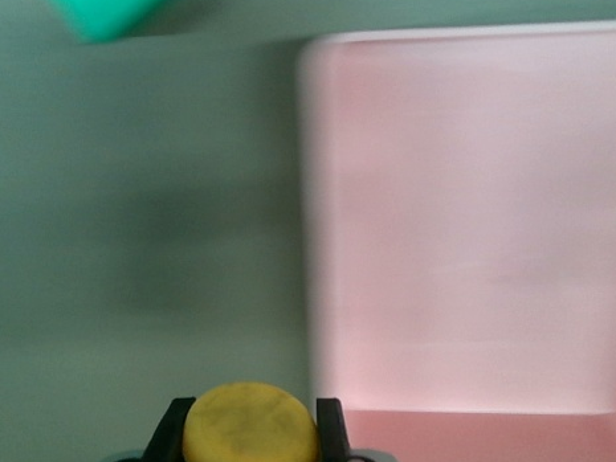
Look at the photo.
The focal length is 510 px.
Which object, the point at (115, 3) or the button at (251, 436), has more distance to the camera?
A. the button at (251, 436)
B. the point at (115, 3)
B
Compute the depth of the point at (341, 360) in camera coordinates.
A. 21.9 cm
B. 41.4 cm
B
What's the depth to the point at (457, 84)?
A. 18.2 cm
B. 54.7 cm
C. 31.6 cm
C
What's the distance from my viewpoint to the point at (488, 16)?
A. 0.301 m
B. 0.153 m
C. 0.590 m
A
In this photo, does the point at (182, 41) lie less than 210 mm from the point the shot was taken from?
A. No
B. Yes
A
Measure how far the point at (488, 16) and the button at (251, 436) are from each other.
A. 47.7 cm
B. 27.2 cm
B
